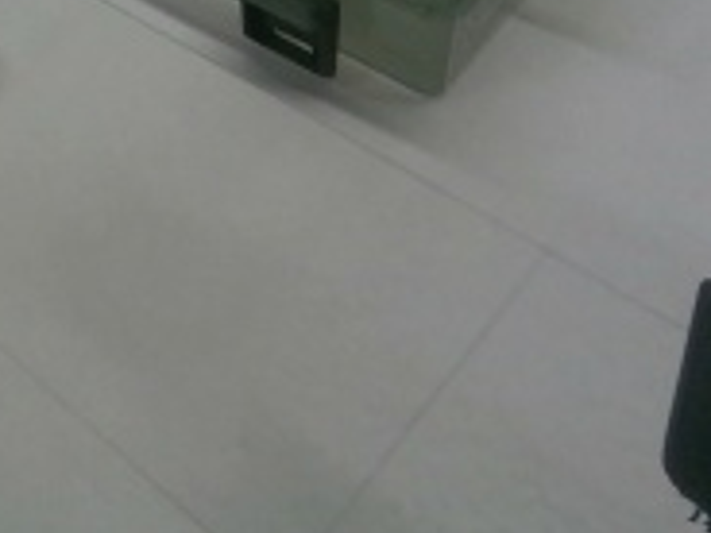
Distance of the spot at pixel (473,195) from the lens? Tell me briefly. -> Looks like 0.20m.
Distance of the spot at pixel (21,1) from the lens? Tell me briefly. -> Looks like 0.23m.
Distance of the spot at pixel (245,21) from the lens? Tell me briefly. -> Looks like 0.21m.
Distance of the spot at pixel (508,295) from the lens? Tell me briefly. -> Looks like 0.19m.
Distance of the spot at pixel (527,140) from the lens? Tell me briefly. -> Looks like 0.21m.
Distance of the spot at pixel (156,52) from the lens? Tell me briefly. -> Looks like 0.22m.
